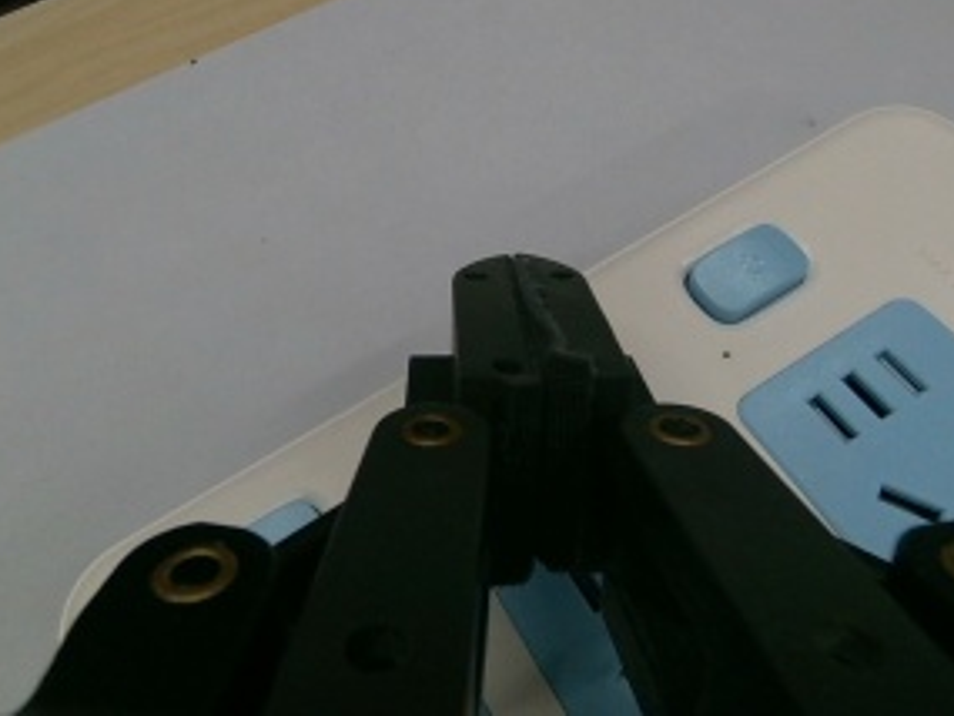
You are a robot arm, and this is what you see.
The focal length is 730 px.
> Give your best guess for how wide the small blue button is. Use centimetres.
1.2
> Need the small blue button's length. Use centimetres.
1.8
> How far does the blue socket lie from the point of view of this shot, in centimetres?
9.8
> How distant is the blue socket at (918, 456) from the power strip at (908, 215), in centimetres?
4.1
